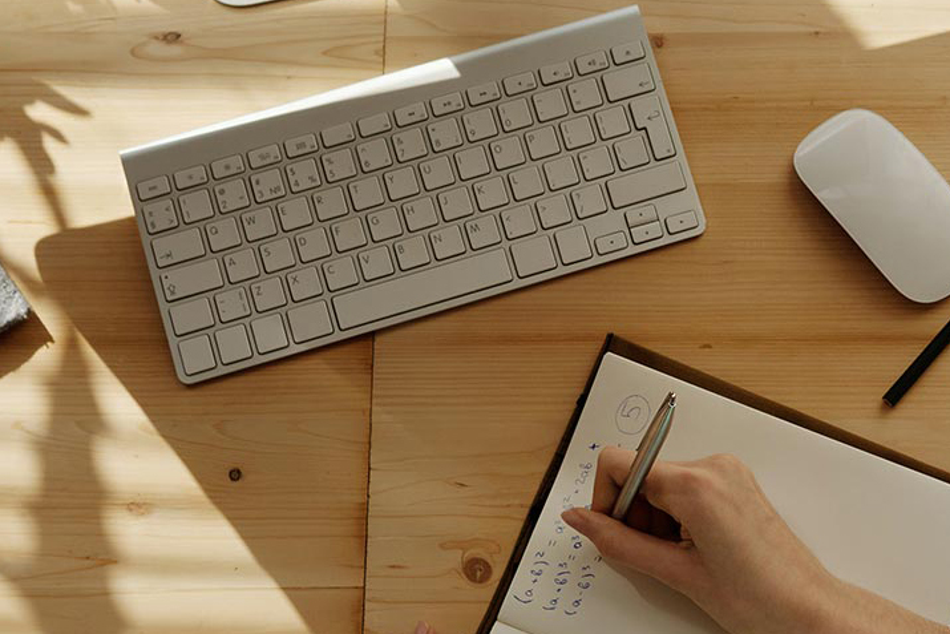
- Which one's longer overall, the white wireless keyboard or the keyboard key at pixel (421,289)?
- the white wireless keyboard
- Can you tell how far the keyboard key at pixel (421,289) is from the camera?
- 841 millimeters
